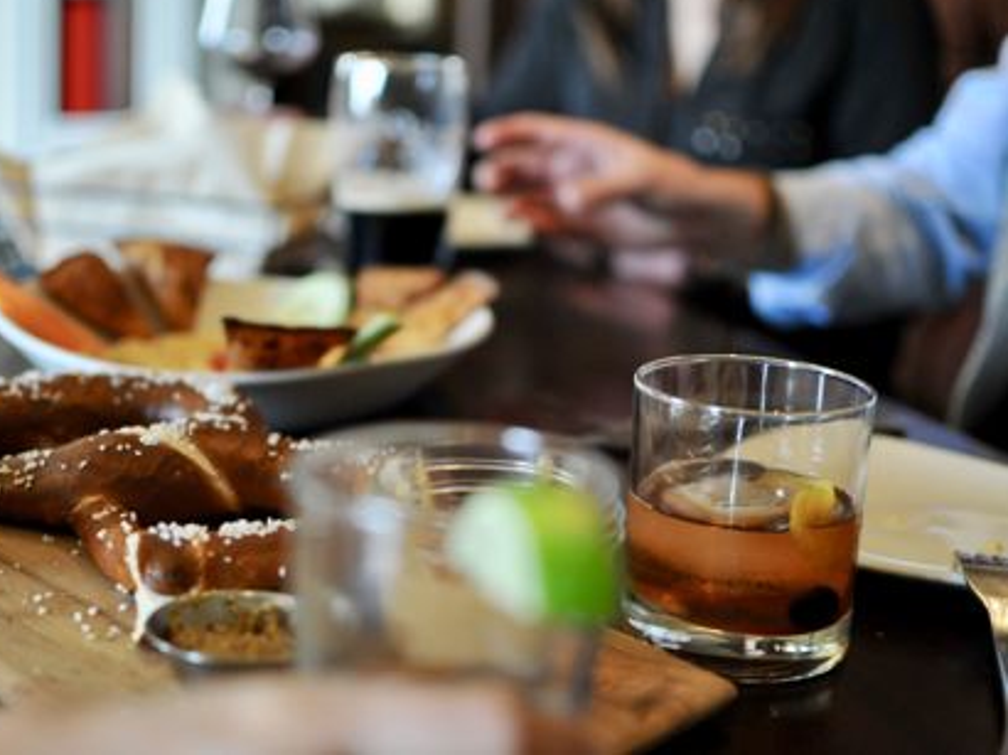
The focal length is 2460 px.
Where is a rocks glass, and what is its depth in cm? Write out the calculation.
Position in the image: (746, 512)
Opposite edges: (746, 357), (746, 682)
Size in the image = 682 - 357 = 325 px
Physical size ≈ 11.5 cm
Distance = focal length × physical size / size in the image = 2460 × 11.5 / 325 = 87.0 cm
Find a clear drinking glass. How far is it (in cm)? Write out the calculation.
Position in the image: (409, 569)
Opposite edges: (293, 473), (593, 660)
Size in the image = √((593 - 293)² + (660 - 473)²) = 354 px
Physical size ≈ 10.1 cm
Distance = focal length × physical size / size in the image = 2460 × 10.1 / 354 = 70.2 cm
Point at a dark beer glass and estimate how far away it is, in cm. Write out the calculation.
Position in the image: (397, 153)
Opposite edges: (389, 261), (401, 55)
Size in the image = √((401 - 389)² + (261 - 55)²) = 206 px
Physical size ≈ 12.1 cm
Distance = focal length × physical size / size in the image = 2460 × 12.1 / 206 = 144.5 cm
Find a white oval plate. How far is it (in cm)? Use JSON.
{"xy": [291, 382], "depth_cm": 106.0}
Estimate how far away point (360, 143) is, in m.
1.432
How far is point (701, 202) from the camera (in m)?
1.483
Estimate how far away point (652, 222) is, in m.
1.503
